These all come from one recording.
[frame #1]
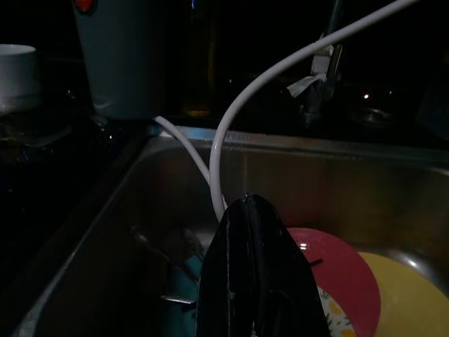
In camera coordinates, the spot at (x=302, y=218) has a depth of forty-nine centimetres.
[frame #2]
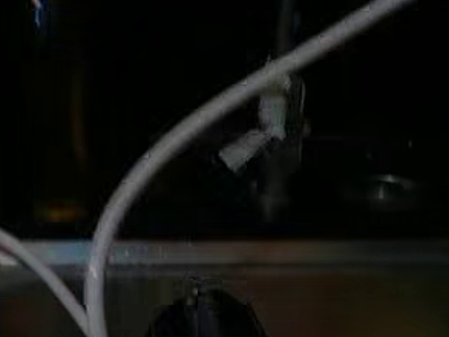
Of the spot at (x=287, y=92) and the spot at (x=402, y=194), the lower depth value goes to the spot at (x=287, y=92).
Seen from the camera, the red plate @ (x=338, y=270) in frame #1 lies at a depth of forty-three centimetres.
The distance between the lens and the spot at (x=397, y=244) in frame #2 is fifty-four centimetres.
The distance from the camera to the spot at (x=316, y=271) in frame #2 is fifty-two centimetres.
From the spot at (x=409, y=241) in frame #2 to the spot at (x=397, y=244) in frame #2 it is one centimetre.
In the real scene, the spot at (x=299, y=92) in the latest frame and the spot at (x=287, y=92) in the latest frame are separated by one centimetre, point to point.
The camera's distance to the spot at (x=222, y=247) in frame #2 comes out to fifty-two centimetres.
